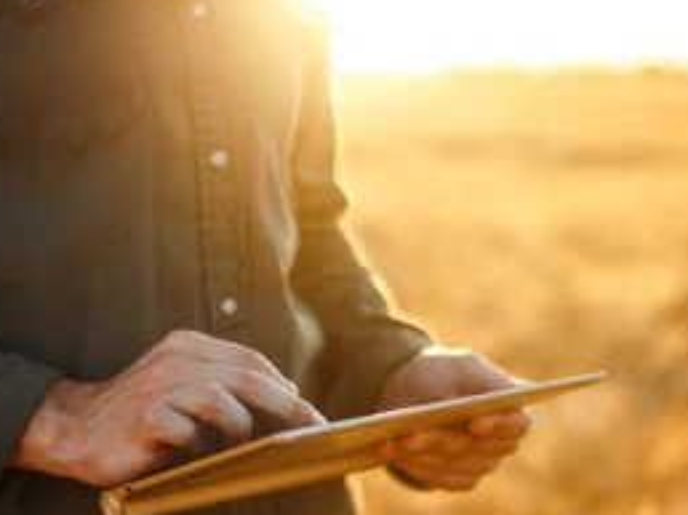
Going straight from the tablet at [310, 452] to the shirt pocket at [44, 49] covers 26.1cm.
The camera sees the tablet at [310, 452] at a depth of 68.6cm.
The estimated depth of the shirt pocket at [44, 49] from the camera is 75.9cm.
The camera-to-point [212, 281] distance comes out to 82.6cm.
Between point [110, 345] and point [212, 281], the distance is 7.6cm.
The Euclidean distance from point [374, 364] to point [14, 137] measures 29.2cm.
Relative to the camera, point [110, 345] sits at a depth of 78.7cm.
